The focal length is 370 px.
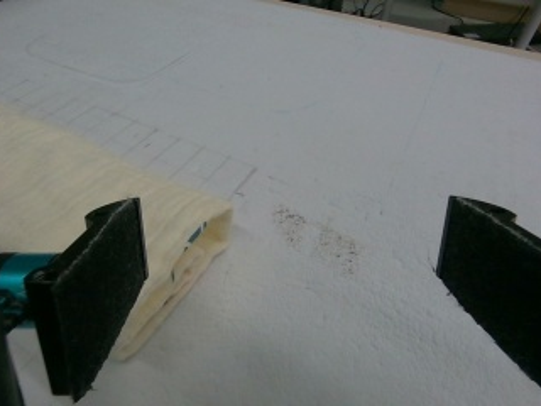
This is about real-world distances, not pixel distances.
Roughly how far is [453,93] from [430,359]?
0.731 ft

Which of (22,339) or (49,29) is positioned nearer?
(22,339)

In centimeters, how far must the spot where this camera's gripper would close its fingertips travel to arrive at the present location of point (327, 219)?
8.9

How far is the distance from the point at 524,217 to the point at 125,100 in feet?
0.883

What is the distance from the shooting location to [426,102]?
0.934 ft

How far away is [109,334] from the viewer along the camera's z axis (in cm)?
7.8

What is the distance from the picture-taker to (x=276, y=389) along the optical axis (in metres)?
0.137

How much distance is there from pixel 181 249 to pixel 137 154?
0.113 meters

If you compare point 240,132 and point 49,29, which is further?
point 49,29

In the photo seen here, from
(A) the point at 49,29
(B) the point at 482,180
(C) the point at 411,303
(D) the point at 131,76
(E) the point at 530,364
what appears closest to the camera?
(E) the point at 530,364

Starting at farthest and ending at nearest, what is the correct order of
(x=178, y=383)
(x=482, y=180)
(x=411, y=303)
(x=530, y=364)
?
(x=482, y=180), (x=411, y=303), (x=178, y=383), (x=530, y=364)

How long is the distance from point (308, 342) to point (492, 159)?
0.175 m

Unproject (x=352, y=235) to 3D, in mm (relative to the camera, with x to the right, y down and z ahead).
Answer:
(42, 17, 190)

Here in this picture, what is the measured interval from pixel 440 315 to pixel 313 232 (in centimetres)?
6.8

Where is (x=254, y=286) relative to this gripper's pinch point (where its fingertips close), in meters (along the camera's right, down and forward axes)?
(-0.011, 0.032, 0.054)

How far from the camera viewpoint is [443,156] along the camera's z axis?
238mm

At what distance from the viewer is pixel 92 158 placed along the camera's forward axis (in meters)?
0.185

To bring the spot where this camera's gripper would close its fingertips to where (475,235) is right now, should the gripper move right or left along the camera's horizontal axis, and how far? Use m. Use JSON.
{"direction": "right", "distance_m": 0.044}

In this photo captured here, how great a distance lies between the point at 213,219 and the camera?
156mm

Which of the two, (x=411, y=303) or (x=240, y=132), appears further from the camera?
(x=240, y=132)

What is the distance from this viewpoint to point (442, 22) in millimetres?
2143

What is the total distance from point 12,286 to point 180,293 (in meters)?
0.098

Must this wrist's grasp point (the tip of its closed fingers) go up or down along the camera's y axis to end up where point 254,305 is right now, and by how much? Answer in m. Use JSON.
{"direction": "down", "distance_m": 0.038}

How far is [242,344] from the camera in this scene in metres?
0.148

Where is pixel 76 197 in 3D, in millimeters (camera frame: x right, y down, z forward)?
(-90, -3, 166)

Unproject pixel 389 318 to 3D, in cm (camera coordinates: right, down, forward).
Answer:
(5.1, 5.0, 15.9)

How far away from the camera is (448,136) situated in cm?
25.4
